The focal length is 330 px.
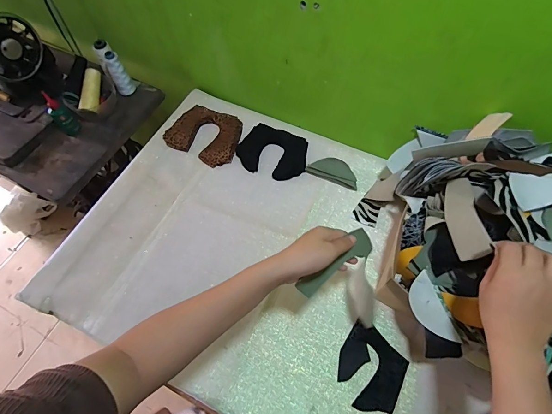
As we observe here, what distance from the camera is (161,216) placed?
0.692 m

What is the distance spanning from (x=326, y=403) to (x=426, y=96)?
21.88 inches

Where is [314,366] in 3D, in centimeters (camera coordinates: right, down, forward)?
(6.4, 26.9, 55.3)

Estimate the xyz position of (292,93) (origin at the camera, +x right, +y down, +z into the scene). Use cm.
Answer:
(3.6, -25.2, 72.2)

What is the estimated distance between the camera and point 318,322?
584 mm

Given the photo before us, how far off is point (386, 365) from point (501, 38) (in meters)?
0.525

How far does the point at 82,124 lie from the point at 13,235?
37.22 inches

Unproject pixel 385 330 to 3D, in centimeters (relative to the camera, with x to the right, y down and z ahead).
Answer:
(18.9, 21.4, 57.3)

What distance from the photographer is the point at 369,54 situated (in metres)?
0.581

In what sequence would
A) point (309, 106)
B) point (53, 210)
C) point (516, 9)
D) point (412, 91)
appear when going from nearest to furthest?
point (516, 9)
point (412, 91)
point (309, 106)
point (53, 210)

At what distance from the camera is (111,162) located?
1146mm

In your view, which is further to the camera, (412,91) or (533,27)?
(412,91)

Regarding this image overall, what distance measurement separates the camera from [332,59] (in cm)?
61.3

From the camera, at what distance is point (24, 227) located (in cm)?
138.8

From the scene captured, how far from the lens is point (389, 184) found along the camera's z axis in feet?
2.081

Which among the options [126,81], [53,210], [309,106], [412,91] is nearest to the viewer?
[412,91]

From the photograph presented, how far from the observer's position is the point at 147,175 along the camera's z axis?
2.375 ft

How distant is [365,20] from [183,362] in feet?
1.837

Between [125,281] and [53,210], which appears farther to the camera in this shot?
[53,210]

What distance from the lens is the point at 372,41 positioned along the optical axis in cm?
55.8

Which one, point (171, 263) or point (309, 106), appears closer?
point (171, 263)

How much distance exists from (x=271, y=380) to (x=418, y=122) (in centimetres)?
54.6

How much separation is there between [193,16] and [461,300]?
2.370 ft
